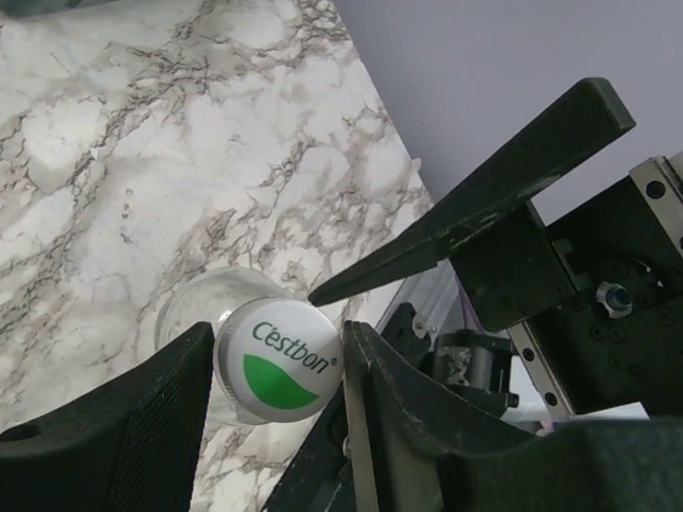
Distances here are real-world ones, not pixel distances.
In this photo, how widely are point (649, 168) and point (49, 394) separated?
34.7cm

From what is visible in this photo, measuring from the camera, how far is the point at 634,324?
187 mm

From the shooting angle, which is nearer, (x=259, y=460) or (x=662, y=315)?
(x=662, y=315)

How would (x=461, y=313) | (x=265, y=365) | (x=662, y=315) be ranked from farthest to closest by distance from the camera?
1. (x=461, y=313)
2. (x=662, y=315)
3. (x=265, y=365)

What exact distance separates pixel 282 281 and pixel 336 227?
0.103 m

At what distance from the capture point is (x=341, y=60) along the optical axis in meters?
0.625

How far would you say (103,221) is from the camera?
1.224 ft

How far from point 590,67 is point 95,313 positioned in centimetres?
55.6

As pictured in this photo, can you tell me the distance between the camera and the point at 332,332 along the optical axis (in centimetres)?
13.7

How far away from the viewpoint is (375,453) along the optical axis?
3.57 inches

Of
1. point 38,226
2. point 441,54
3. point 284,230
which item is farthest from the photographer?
point 441,54

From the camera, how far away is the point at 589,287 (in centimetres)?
20.5

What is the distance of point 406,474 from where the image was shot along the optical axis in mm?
67

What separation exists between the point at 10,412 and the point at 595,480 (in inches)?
14.28

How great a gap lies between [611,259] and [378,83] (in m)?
0.558

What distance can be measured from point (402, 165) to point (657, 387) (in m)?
0.532

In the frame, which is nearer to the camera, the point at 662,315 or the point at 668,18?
the point at 662,315

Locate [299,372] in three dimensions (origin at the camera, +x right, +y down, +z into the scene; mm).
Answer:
(-11, 29, 133)

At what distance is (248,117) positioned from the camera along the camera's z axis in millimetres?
499

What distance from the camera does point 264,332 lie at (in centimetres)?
13.2

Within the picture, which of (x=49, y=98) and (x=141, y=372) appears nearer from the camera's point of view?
(x=141, y=372)

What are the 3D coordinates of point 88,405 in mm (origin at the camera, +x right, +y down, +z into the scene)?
(-42, 25, 84)

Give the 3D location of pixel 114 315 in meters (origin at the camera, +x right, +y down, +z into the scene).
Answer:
(-0.164, 0.043, 0.369)
